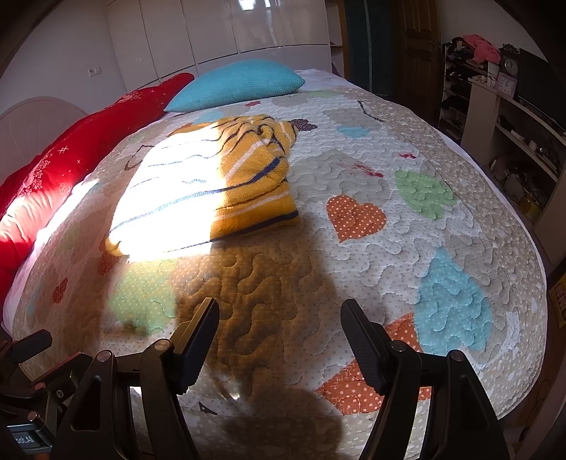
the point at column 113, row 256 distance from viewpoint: 20.9 cm
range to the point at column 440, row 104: 138.9 cm
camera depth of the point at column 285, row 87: 51.0 cm
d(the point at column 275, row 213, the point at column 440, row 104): 245.7 cm
